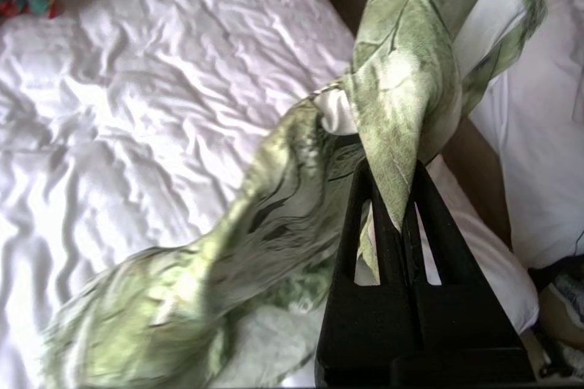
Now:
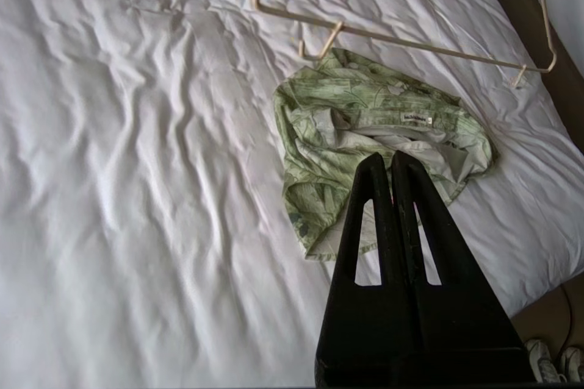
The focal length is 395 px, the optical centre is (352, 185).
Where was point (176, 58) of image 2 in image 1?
[56, 200]
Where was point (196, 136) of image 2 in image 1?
[82, 284]
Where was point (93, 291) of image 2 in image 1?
out of view
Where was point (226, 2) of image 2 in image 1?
[115, 129]
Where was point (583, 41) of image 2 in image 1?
[480, 109]
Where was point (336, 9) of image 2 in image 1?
[234, 122]
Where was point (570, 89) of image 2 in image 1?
[477, 152]
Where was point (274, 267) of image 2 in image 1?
out of view
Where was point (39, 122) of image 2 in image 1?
out of view
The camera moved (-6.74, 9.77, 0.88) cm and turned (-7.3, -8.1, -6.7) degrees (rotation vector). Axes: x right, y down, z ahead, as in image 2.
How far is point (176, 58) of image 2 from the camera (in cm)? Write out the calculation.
In image 1: (56, 200)
Lens distortion: small
Without the rotation = (56, 200) rotated by (7.3, 8.1, 6.7) degrees = (136, 122)
Shift in y = 122 - 58 = 64 px
Pixels from centre = 122 - 185 = -63 px
Depth = (focal length * move down - pixels from centre * move ahead) / shift = (395 * 9.77 - (-63) * 0.88) / 64 = (3859.15 - (-55.44)) / 64 = 3914.59 / 64 = 61.2 cm
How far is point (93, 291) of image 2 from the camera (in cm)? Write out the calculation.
In image 1: out of view, so can't triangulate
Depth by eye: about 47.6 cm
